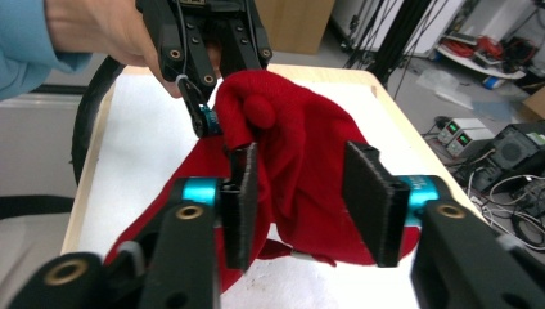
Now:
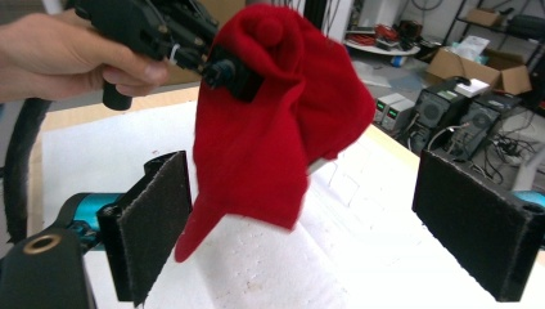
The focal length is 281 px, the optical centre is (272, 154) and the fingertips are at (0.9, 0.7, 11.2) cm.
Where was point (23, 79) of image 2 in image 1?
[103, 40]
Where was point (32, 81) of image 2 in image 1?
[108, 45]
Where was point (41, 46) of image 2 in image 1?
[111, 23]
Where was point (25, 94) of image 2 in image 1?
[104, 51]
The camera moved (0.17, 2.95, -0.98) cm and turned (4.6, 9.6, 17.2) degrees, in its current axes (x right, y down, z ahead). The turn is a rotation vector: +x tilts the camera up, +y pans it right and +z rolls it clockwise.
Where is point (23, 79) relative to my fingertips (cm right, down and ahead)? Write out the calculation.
Match in image 1: (103, 40)
Lens distortion: small
Without the rotation = (103, 40) rotated by (-4.6, -9.6, -17.2) degrees = (9, 120)
Parallax in y = 120 - 79 = 41 px
Pixels from centre = 120 - 154 = -34 px
Depth = (focal length × move down - pixels from centre × move ahead) / parallax = (281 × 2.95 - (-34) × (-0.98)) / 41 = (828.95 - 33.32) / 41 = 795.63 / 41 = 19.4 cm
Right of the camera ≈ -17.4 cm
Down from the camera ≈ -5.2 cm
From the fingertips = (right, down, depth) - fingertips = (-17.4, -5.2, 19.4) - (0.9, 0.7, 11.2) = (-18.3, -5.9, 8.2) cm
Between the fingers? no
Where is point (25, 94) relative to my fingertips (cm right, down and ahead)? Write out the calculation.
Match in image 1: (104, 51)
Lens distortion: small
Without the rotation = (104, 51) rotated by (-4.6, -9.6, -17.2) degrees = (14, 131)
Parallax in y = 131 - 94 = 37 px
Pixels from centre = 131 - 154 = -23 px
Depth = (focal length × move down - pixels from centre × move ahead) / parallax = (281 × 2.95 - (-23) × (-0.98)) / 37 = (828.95 - 22.54) / 37 = 806.41 / 37 = 21.8 cm
Right of the camera ≈ -19.4 cm
Down from the camera ≈ -4.7 cm
From the fingertips = (right, down, depth) - fingertips = (-19.4, -4.7, 21.8) - (0.9, 0.7, 11.2) = (-20.3, -5.4, 10.6) cm
Between the fingers? no
